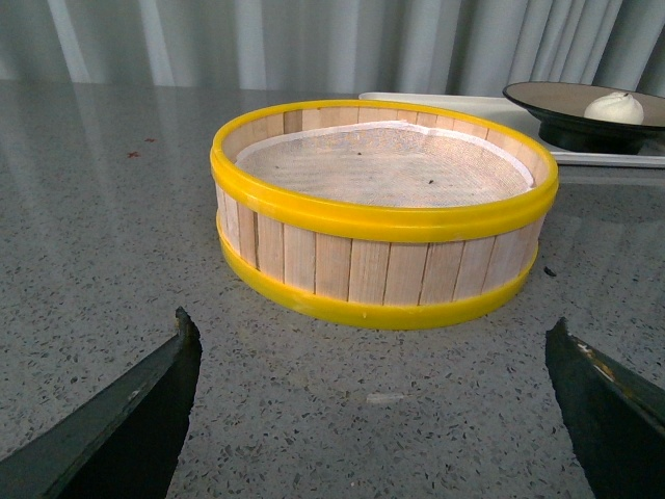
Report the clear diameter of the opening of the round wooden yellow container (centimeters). ~21 cm.
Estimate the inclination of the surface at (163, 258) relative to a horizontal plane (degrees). ~0°.
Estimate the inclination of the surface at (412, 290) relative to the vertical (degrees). ~2°.
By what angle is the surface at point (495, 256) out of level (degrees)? ~89°.
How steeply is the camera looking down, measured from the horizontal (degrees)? ~32°.
